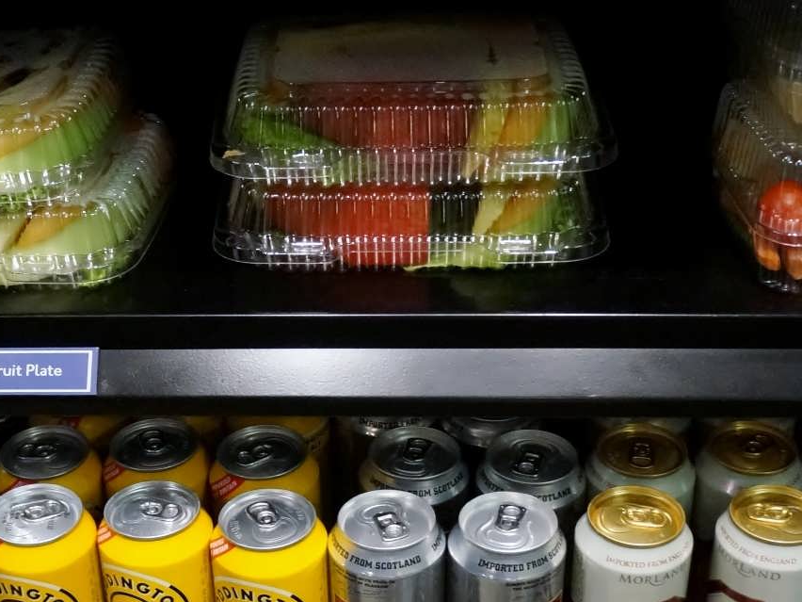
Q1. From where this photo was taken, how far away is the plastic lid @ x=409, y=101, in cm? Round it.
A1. 92 cm

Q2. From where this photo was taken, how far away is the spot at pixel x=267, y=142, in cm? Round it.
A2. 93 cm

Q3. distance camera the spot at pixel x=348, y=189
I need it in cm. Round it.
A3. 94 cm

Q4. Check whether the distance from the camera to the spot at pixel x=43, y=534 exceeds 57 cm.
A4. yes

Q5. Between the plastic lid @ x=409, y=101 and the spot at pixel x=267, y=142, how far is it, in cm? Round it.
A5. 9 cm

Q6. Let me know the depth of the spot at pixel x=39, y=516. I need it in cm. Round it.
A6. 93 cm

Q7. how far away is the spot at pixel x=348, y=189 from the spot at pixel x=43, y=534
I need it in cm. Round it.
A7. 28 cm

